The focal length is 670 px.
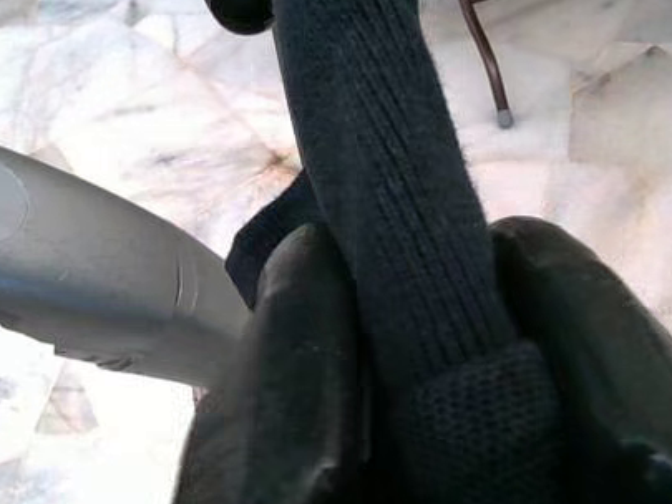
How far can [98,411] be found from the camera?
936 mm

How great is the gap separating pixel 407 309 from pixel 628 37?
4.303ft

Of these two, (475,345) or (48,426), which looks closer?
(475,345)

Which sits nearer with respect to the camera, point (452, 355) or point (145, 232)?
point (452, 355)

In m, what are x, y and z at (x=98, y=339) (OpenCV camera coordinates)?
(-0.112, 0.042, 0.318)

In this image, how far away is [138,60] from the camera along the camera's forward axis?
1.326m

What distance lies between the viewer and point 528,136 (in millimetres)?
1117

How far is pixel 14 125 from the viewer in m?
1.277

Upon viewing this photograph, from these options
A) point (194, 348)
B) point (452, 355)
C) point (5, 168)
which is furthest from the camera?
point (194, 348)

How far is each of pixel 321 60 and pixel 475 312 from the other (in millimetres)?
33

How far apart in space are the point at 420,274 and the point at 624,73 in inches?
48.50

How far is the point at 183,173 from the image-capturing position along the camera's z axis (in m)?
1.140

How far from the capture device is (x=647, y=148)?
1046mm

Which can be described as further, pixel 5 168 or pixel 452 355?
pixel 5 168

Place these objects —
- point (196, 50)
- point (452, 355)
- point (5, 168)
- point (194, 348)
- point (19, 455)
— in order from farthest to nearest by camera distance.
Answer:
point (196, 50) > point (19, 455) > point (194, 348) > point (5, 168) > point (452, 355)

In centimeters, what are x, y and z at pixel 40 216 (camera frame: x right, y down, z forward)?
(-12.5, -1.5, 28.9)

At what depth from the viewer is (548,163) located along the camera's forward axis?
3.522 ft

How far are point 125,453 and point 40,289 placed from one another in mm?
678

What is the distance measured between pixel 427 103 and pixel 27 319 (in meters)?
0.270

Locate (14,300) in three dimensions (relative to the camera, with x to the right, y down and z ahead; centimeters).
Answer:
(-13.6, 2.1, 28.4)

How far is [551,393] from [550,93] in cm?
119.2

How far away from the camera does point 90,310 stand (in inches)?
11.99

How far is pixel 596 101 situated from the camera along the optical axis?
1.129 meters
